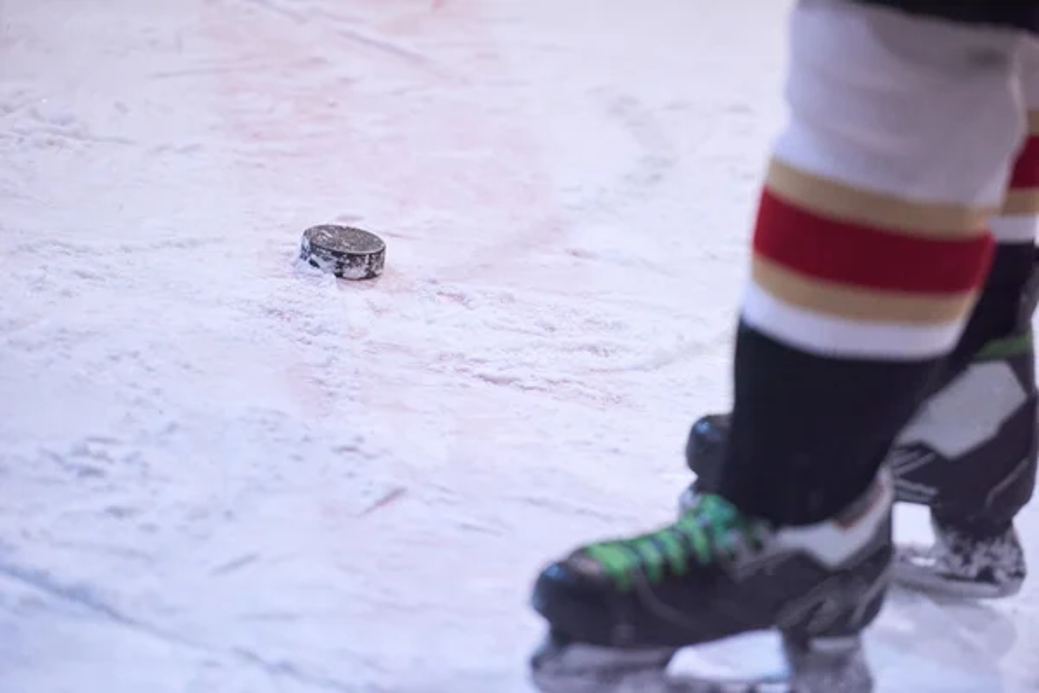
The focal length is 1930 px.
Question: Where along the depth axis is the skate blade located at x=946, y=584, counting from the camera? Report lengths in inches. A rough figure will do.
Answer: The skate blade located at x=946, y=584 sits about 60 inches away.

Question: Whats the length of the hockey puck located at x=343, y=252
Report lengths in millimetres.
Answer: Around 89 millimetres long.

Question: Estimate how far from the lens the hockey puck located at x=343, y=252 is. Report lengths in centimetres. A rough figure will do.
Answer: About 201 centimetres.

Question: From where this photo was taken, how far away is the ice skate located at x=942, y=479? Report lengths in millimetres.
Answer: It's roughly 1478 millimetres from the lens.

